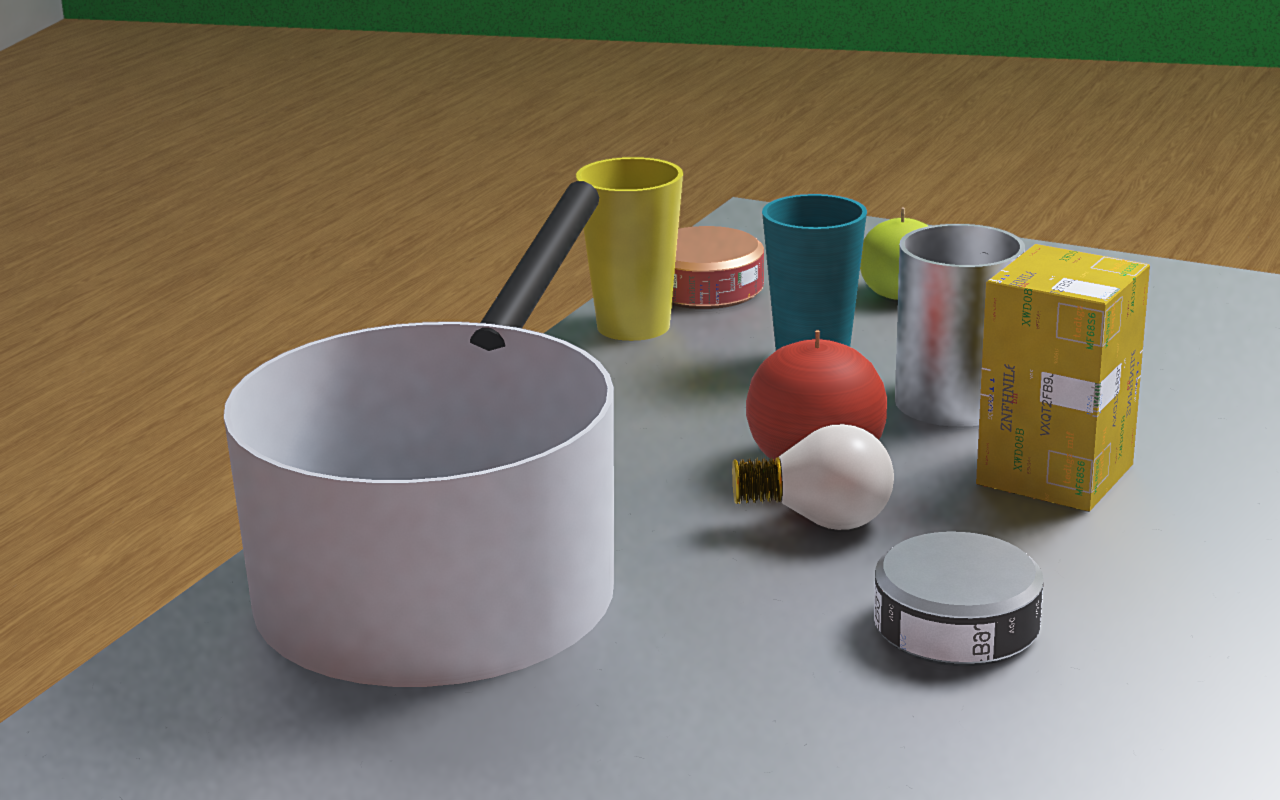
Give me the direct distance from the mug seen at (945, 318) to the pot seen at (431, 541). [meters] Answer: 0.409 metres
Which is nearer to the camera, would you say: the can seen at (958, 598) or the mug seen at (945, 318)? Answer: the can
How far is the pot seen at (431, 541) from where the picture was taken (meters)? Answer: 0.997 metres
